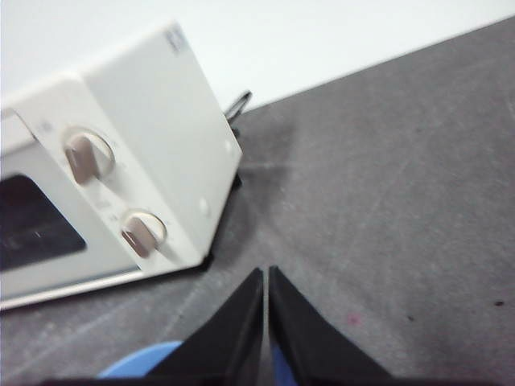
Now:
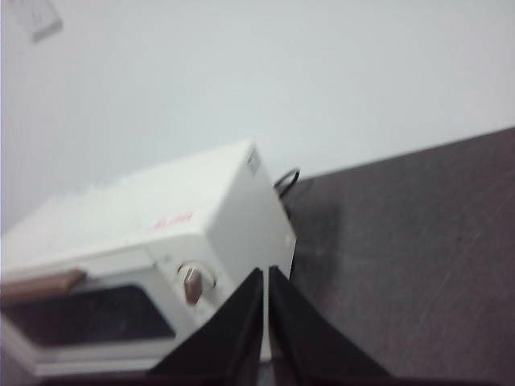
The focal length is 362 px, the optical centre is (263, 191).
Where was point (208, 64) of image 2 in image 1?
out of view
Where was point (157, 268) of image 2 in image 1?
[38, 145]
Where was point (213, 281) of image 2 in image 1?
[109, 154]
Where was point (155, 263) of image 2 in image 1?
[34, 136]
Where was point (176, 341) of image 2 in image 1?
[89, 252]
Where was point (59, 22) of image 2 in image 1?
out of view
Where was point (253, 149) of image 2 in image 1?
[177, 27]
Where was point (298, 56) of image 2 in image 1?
out of view
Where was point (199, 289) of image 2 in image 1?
[93, 166]
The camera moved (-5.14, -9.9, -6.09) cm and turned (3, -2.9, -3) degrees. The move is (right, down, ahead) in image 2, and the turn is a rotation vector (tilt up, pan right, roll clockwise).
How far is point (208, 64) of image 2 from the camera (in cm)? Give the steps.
Same point in image 1: out of view, so can't triangulate
Estimated depth ~ 67.6 cm
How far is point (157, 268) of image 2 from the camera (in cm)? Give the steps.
Same point in image 1: (38, 145)
Lens distortion: small
Corrected for the turn = (38, 145) rotated by (-3, 2.9, 3) degrees = (66, 154)
Shift in y = 154 - 268 = -114 px
Pixels from centre = 154 - 191 = -37 px
Depth = (focal length * move down - pixels from centre * move ahead) / shift = (362 * (-9.9) - (-37) * (-6.09)) / (-114) = (-3583.8 - 225.33) / (-114) = -3809.13 / (-114) = 33.4 cm
